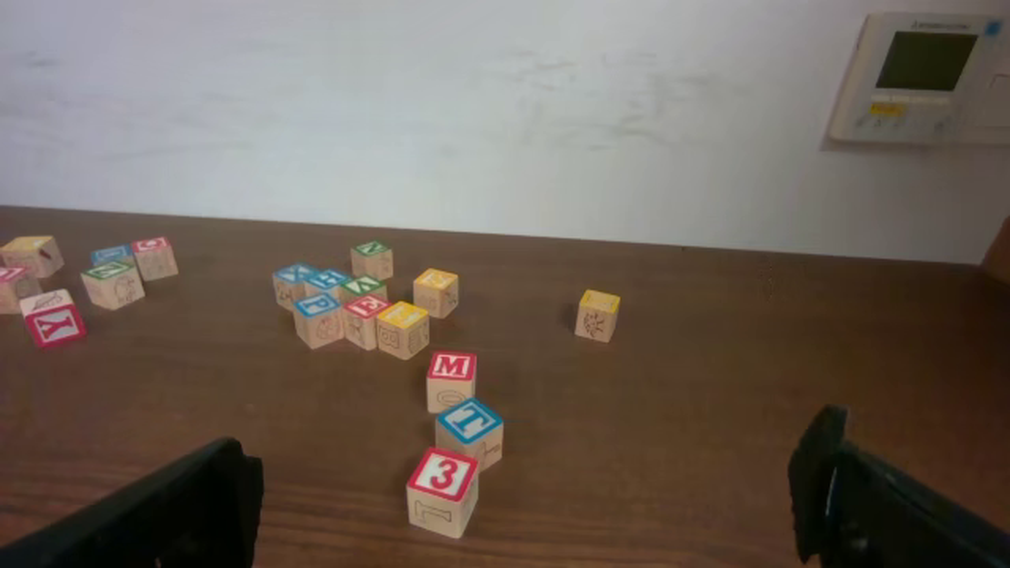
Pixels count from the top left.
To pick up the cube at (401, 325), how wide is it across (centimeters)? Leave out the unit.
3.9

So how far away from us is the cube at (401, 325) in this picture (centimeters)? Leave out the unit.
39.5

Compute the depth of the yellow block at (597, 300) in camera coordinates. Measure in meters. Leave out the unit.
0.442

